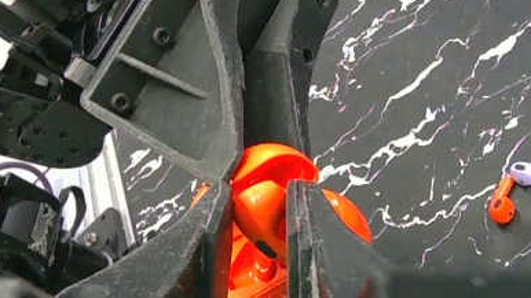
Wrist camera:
end effector to the tiny white earbud at x=527, y=172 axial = 9 cm.
the tiny white earbud at x=527, y=172 left-right relation to gripper = Right.
